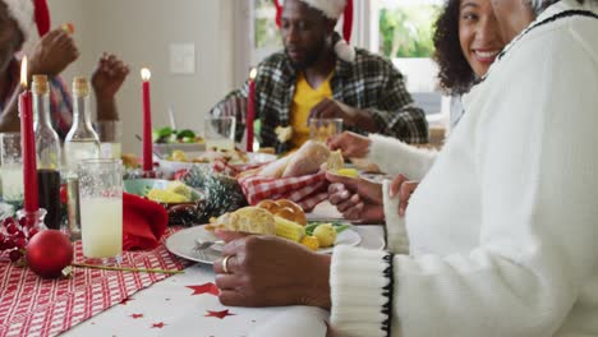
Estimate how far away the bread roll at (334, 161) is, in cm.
144.4
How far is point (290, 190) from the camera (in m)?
1.24
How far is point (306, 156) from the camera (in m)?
1.31
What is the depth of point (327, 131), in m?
1.87
